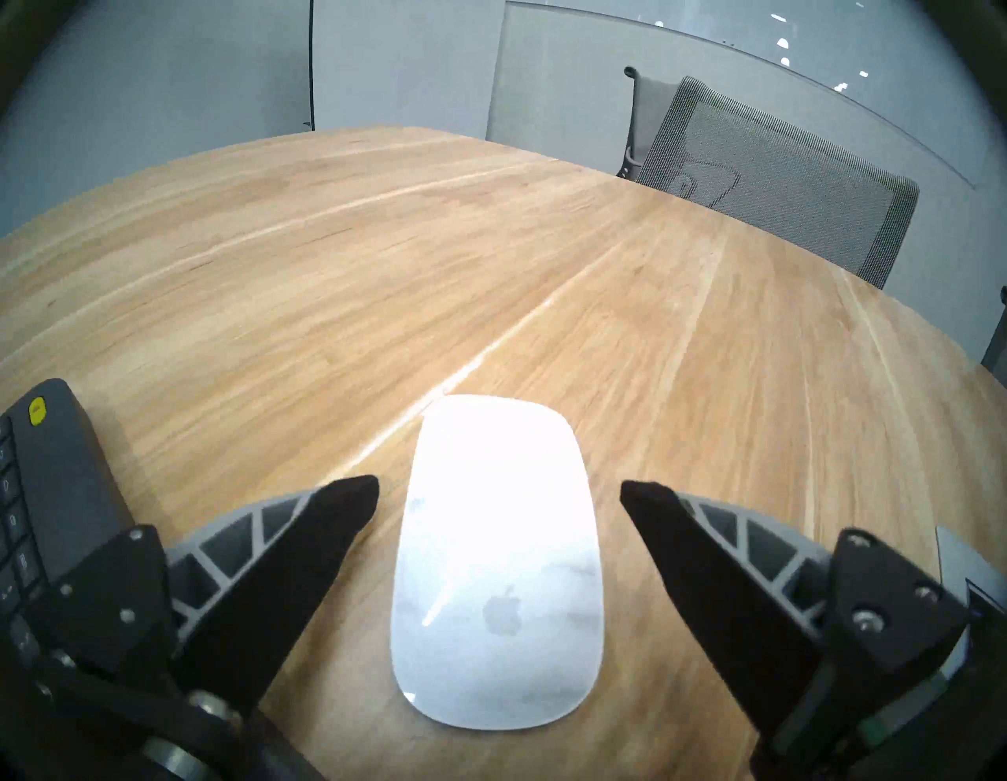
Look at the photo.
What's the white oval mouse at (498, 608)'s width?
Approximately 2.3in.
